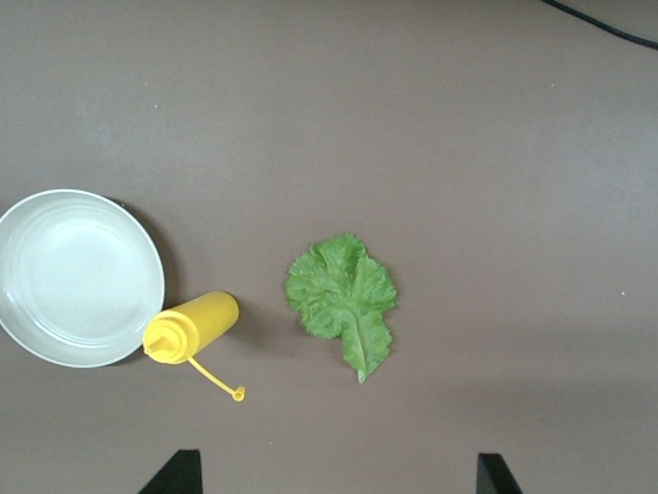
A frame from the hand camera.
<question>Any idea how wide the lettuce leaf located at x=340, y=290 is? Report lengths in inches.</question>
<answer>Approximately 5.5 in.</answer>
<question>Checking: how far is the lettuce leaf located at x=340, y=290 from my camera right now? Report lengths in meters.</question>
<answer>Approximately 0.528 m.</answer>
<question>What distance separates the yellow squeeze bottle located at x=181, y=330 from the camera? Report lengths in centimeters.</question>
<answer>Approximately 39.7 cm.</answer>
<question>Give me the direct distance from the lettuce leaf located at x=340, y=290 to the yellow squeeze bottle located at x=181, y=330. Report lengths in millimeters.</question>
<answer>Approximately 185 mm.</answer>
